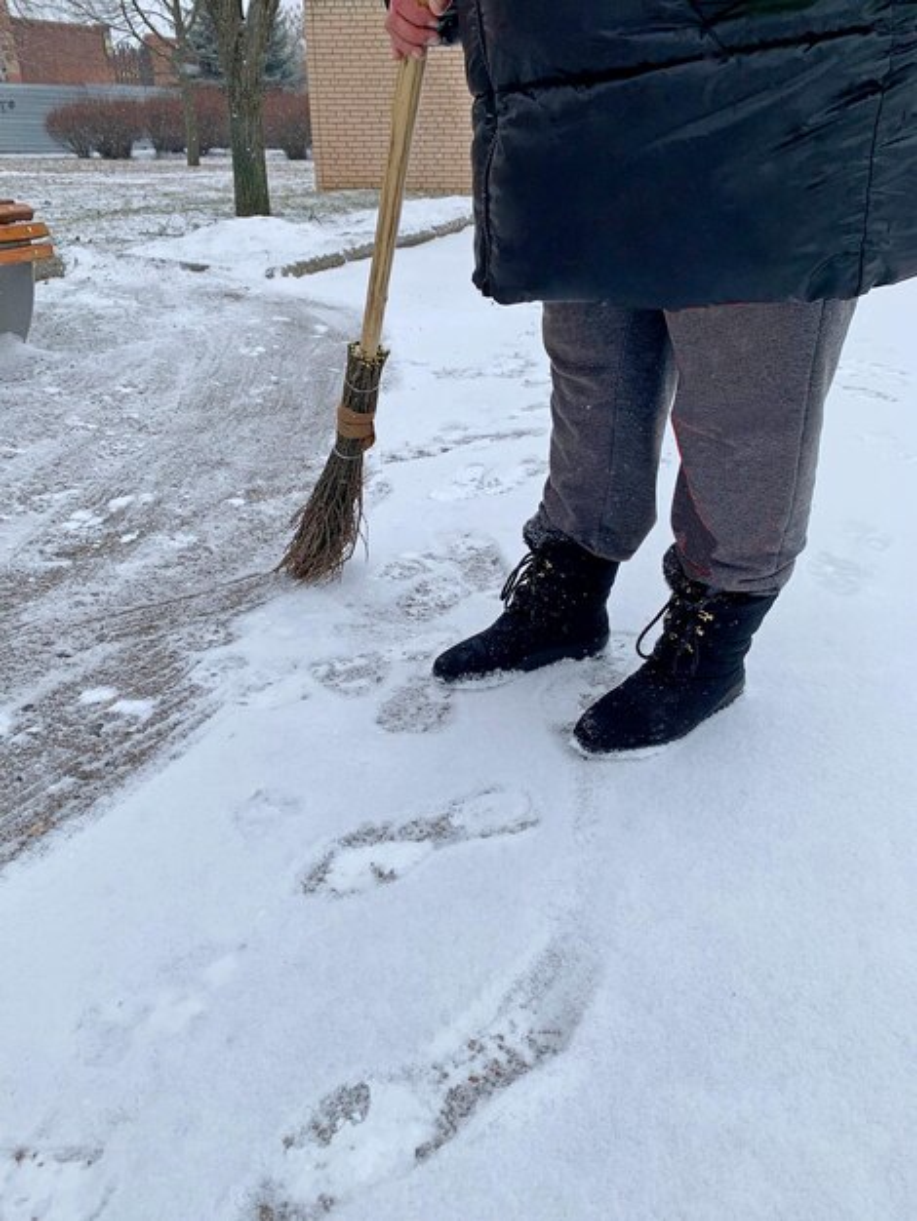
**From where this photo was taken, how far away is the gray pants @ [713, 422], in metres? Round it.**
1.61 metres.

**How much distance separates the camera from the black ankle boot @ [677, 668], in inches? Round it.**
The camera is 69 inches from the black ankle boot @ [677, 668].

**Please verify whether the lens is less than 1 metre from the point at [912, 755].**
No

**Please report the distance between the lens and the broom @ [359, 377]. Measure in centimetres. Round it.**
Depth: 216 centimetres.

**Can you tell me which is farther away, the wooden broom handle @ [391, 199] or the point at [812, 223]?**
My answer is the wooden broom handle @ [391, 199].

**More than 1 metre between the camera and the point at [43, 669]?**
Yes

